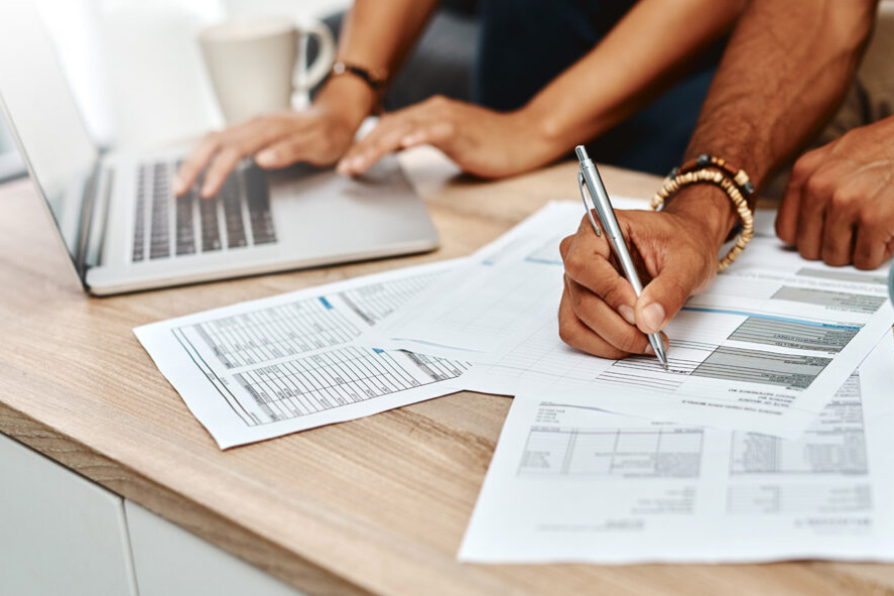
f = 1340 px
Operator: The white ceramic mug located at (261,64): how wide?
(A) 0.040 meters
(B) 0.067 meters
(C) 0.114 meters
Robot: (C) 0.114 meters
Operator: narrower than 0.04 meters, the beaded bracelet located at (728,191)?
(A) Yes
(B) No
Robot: (B) No
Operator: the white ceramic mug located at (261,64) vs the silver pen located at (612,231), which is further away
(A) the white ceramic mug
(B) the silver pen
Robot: (A) the white ceramic mug
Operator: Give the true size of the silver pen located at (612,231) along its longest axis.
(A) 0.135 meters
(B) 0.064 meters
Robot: (A) 0.135 meters
